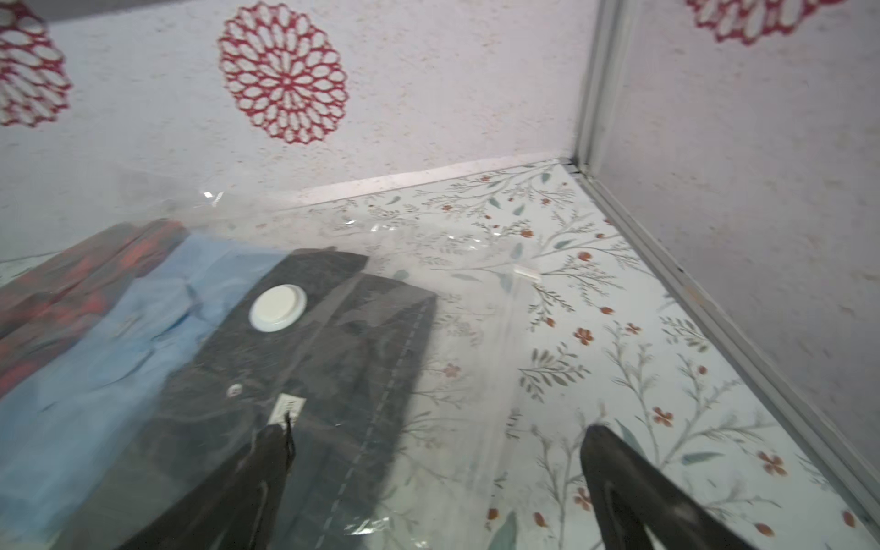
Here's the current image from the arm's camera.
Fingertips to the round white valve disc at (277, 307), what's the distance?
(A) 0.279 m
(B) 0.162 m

A

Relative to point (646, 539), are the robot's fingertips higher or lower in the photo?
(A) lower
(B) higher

B

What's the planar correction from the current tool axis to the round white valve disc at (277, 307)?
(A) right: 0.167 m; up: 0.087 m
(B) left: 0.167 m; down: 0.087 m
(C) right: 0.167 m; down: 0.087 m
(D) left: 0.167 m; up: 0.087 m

B

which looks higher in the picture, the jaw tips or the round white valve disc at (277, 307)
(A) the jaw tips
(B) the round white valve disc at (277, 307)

B

